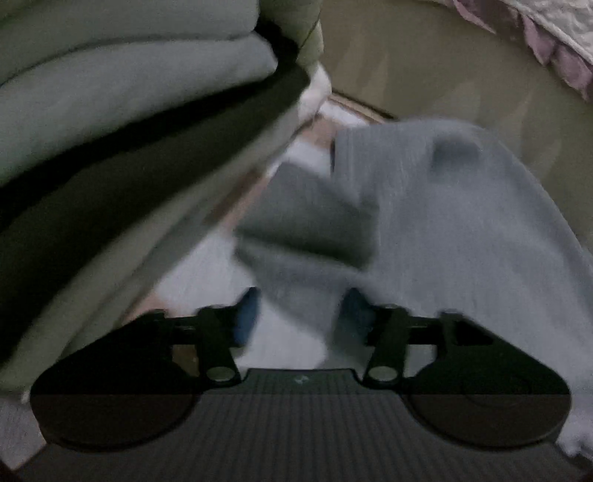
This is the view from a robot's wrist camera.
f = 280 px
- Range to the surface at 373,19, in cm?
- 23.5 centimetres
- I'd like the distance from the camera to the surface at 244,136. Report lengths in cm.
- 15.1 centimetres
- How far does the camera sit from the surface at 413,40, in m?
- 0.234 metres
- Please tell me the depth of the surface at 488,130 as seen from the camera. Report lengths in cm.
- 26.2 centimetres
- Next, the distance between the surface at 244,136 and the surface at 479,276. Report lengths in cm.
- 22.1 centimetres
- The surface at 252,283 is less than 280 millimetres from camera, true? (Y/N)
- Y
